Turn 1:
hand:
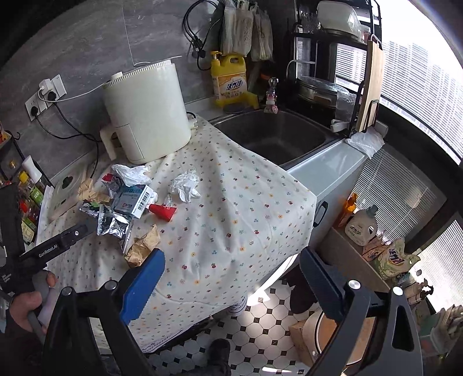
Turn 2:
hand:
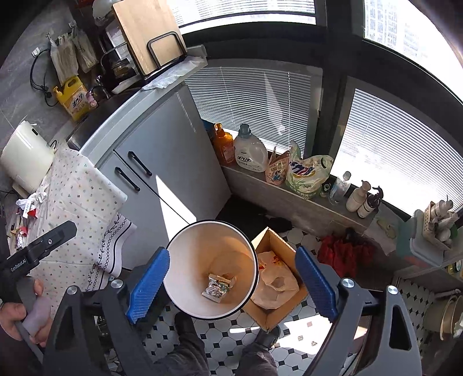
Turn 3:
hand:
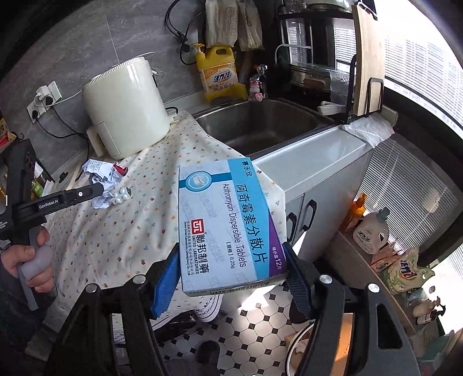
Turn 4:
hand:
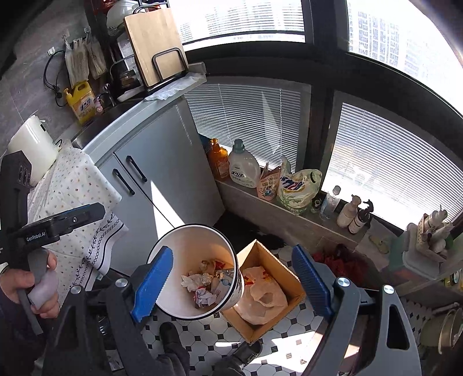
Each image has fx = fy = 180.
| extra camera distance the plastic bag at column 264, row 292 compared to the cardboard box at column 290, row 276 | 21.7 cm |
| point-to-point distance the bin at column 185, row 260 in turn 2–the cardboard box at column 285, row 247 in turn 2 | 37.7 cm |
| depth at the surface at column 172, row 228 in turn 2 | 76.9 cm |
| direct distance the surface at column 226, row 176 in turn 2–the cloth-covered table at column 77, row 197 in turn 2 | 76.0 cm |
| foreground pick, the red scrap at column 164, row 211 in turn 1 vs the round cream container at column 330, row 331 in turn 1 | the red scrap |
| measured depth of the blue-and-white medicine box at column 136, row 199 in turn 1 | 29.6 cm |
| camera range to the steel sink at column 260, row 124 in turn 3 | 60.7 cm |
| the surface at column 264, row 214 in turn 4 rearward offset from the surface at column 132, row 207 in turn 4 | 37.6 cm |
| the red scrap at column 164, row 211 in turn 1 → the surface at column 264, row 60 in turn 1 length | 70.1 cm |
